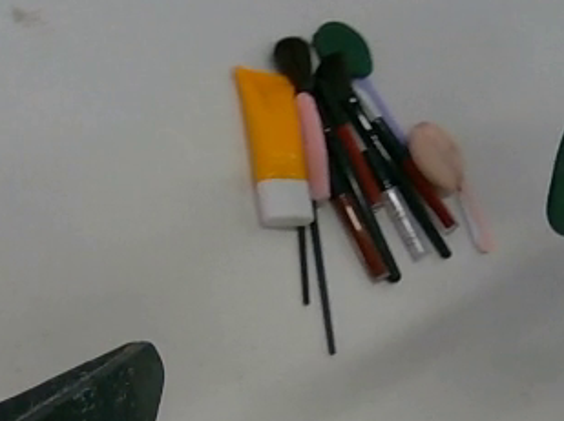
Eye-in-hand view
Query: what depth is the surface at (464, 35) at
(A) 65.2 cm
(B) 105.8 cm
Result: A
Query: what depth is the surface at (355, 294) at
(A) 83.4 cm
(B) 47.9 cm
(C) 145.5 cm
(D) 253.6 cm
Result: B
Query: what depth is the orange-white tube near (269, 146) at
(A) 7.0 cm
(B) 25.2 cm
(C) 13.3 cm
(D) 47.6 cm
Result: D
